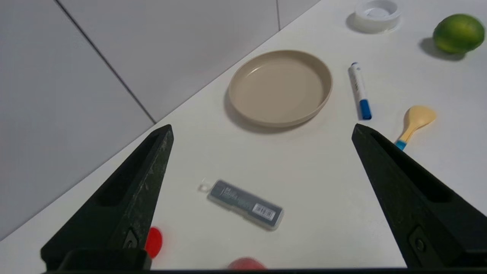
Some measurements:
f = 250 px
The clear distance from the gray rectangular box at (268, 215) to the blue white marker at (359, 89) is 0.223 metres.
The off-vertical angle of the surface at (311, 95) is 85 degrees.
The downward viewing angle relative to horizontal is 54 degrees.
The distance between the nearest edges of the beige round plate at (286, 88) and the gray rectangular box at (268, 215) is 0.128 metres.
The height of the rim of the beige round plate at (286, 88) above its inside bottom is 0.022 metres.
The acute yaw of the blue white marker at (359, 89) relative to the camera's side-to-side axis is 84 degrees.
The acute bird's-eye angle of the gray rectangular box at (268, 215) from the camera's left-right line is 29 degrees.
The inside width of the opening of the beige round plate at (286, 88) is 0.202 metres.
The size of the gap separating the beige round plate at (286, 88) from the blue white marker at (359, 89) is 0.043 metres.
